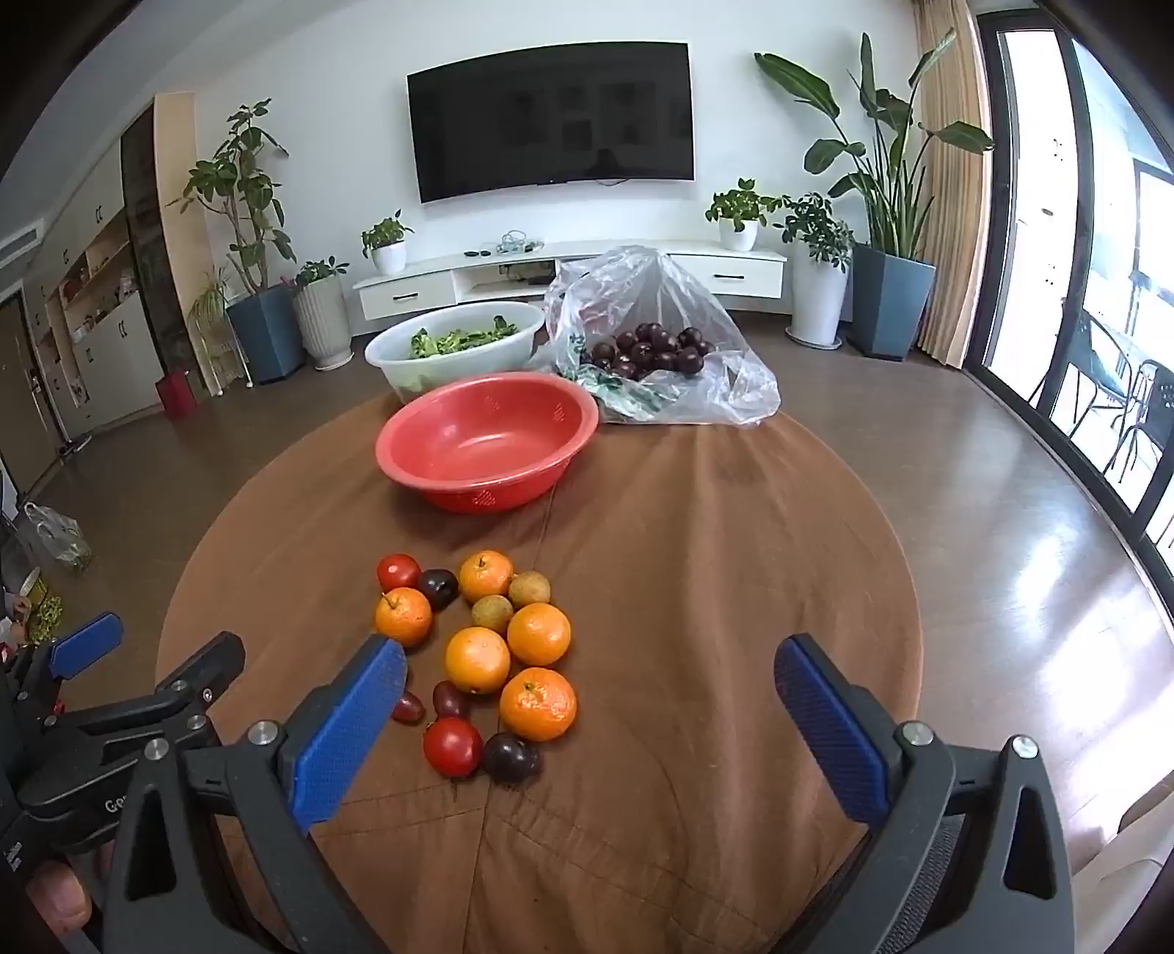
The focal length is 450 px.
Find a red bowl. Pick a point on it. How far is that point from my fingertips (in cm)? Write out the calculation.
Where the fingertips would meet: pixel (592, 632), depth ≈ 12.9 cm
Red bowl: pixel (491, 442), depth ≈ 41.7 cm
Forward = object depth - fingertip depth = 41.7 - 12.9 = 28.8 cm
Right of the fingertips ≈ -9.4 cm
Down from the fingertips ≈ -9.9 cm
Total distance = sqrt(forward^2 + right^2 + down^2) = sqrt(28.8^2 + (-9.4)^2 + (-9.9)^2) = 31.9 cm
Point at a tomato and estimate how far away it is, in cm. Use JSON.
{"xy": [454, 746], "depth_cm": 17.5}
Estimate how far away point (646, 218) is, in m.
2.183
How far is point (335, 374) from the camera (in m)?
2.048
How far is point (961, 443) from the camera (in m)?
1.332
